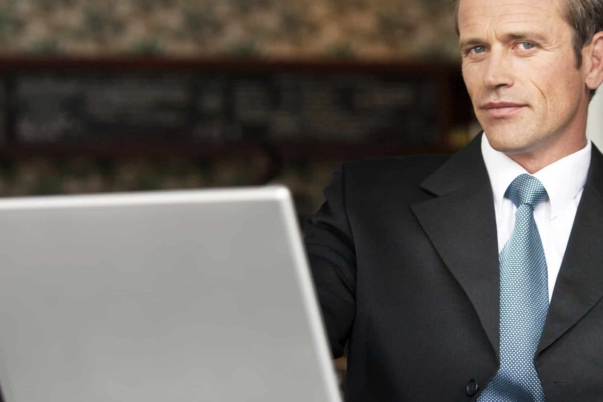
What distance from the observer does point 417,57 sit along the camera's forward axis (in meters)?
15.0

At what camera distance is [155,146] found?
13.9 metres

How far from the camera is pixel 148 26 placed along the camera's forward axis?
14393 millimetres

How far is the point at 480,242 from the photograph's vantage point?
297cm

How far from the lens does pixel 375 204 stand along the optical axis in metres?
3.14

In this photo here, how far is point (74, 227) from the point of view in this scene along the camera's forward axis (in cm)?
177

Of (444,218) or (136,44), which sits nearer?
(444,218)

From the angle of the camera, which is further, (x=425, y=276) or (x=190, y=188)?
(x=190, y=188)

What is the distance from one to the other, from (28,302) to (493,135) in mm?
1207

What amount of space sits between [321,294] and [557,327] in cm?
38

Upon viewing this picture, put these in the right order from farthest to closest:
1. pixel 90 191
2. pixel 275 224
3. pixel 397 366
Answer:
pixel 90 191 > pixel 397 366 > pixel 275 224

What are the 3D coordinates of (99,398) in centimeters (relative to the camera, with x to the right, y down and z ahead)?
(-17, 17, 194)

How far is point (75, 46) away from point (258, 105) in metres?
1.21

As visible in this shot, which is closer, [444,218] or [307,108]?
[444,218]

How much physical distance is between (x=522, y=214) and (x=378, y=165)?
0.34m

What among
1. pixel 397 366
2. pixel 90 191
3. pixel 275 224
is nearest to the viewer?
pixel 275 224

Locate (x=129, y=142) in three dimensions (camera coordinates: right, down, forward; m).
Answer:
(-1.06, -0.36, 13.96)

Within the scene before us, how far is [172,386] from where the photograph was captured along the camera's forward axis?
184cm

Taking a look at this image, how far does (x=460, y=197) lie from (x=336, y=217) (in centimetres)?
19

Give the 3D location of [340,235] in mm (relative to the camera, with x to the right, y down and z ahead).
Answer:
(55, 48, 3160)

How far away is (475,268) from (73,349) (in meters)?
1.10

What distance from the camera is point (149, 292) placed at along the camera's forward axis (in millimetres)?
1773

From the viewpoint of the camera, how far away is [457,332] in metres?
2.91
